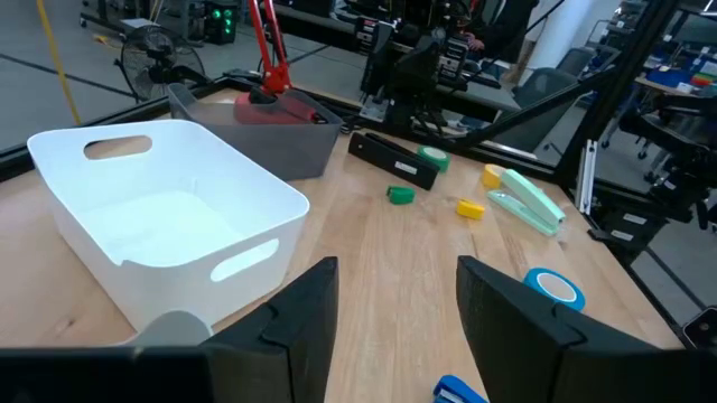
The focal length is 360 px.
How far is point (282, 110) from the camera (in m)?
0.592
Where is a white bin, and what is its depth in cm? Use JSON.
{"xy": [180, 219], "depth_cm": 36.6}
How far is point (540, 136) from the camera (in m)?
1.114
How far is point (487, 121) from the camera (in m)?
1.039
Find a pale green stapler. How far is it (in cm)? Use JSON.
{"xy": [539, 212], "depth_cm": 54.8}
